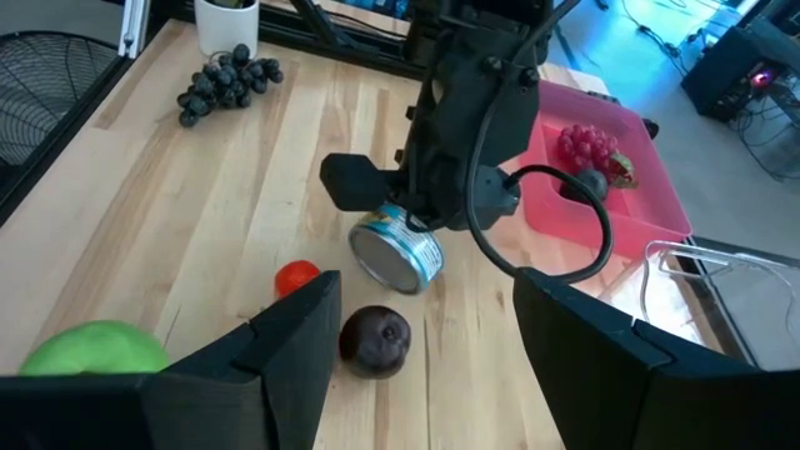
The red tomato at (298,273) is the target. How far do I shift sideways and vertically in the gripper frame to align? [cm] Left 9.5 cm, down 10.5 cm
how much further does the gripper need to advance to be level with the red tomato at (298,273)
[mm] About 209 mm
